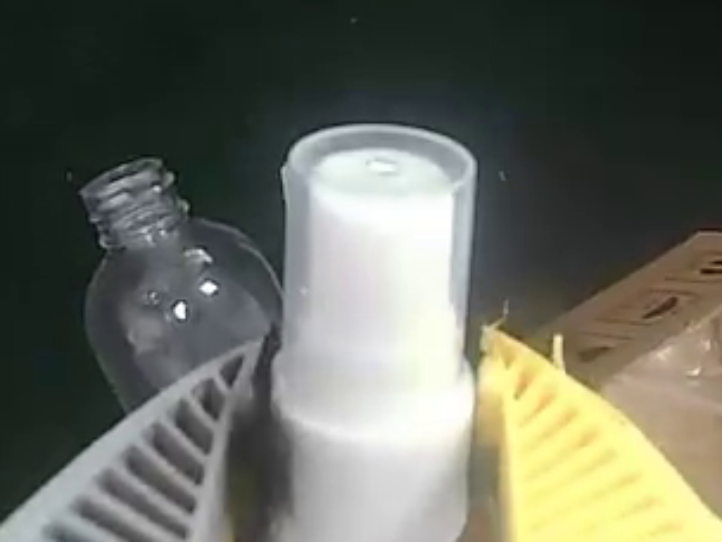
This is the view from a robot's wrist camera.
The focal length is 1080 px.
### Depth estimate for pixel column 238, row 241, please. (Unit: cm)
24.2 cm.

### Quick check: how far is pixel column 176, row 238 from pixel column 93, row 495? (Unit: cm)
13.6 cm.

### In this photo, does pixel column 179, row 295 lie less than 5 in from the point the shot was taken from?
No.

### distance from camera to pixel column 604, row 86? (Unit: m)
0.341 m.

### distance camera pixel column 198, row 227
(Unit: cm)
23.6 cm.

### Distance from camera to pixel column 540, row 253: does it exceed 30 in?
No.

